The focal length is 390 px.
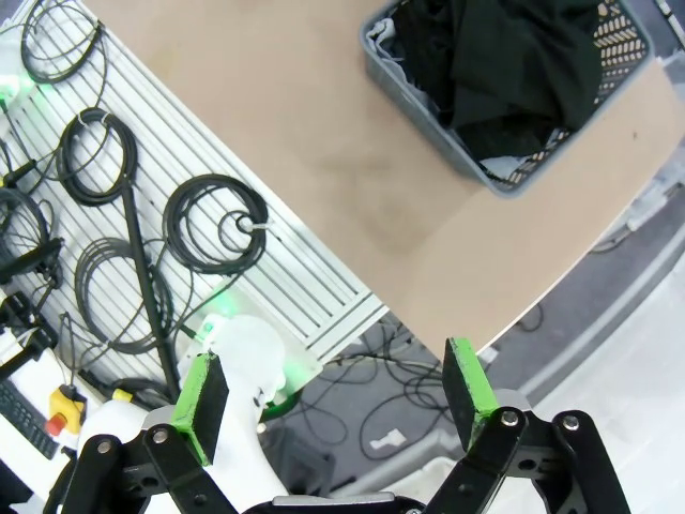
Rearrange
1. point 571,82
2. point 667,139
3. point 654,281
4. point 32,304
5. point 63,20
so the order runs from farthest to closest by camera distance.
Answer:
point 654,281, point 32,304, point 63,20, point 667,139, point 571,82

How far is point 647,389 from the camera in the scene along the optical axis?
1.081m

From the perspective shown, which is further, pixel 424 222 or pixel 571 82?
pixel 424 222

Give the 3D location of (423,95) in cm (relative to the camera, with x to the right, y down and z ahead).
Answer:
(7.6, -16.5, 34.1)

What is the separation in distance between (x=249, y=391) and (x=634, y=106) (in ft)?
2.301

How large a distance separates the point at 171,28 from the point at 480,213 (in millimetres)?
481

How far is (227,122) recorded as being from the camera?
17.83 inches

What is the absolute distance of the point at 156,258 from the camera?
64.3 cm

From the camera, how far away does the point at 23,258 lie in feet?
1.626

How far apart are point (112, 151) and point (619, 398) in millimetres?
1720

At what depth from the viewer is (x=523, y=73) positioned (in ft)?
0.907

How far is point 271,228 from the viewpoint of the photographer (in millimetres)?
630

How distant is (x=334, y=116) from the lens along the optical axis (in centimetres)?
45.1

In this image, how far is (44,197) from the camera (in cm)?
61.3

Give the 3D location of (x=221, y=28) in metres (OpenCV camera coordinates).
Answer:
(-0.157, -0.309, 0.418)

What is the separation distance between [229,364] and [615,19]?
700 mm

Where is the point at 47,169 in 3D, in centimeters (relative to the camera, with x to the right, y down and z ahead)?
(-57.9, -19.4, 58.9)

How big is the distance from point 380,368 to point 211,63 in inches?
51.87

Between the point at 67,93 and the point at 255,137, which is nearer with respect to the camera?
the point at 255,137

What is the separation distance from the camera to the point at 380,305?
666mm

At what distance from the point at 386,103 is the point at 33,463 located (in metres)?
1.173

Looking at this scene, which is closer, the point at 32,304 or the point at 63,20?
the point at 63,20

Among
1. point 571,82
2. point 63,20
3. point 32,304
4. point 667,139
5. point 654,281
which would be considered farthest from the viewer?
point 654,281
